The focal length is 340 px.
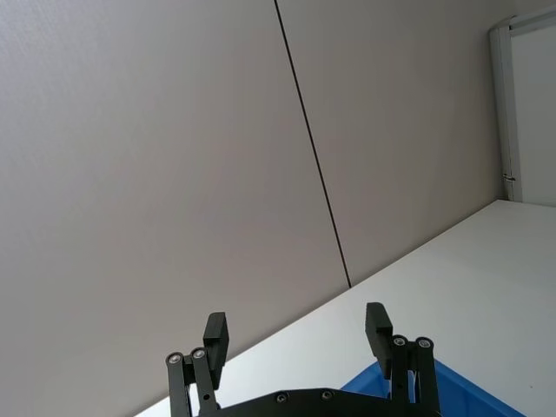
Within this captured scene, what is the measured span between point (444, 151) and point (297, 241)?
0.354 meters

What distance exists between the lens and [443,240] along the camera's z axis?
2.185ft

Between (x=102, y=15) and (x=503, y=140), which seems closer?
(x=102, y=15)

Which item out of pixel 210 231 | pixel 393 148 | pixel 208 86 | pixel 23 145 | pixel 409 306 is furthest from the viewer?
pixel 393 148

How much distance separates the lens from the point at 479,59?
0.666 meters

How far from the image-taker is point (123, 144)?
42.3 cm

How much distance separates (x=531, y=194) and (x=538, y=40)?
0.290m

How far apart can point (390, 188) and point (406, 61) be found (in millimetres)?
224

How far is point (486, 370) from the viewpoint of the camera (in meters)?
0.384

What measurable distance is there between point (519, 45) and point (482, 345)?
53.4 centimetres

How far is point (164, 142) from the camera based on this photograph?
0.443 m

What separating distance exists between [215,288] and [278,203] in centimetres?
15.8

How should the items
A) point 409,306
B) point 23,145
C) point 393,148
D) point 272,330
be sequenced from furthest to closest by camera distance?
point 393,148, point 272,330, point 409,306, point 23,145

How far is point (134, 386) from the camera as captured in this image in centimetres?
46.9

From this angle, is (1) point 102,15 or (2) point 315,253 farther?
(2) point 315,253

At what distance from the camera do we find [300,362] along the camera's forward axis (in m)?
0.476

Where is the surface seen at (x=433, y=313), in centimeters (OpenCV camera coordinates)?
(22.3, 15.8, 49.0)

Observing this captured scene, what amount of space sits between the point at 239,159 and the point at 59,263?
0.858 feet

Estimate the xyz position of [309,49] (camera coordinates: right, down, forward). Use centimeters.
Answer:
(4.5, -23.2, 51.3)

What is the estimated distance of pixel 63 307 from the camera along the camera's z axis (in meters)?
0.418

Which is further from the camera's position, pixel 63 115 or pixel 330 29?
pixel 330 29

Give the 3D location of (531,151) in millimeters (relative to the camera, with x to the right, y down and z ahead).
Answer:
(492, -101, 662)

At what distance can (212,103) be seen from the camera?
0.463 m
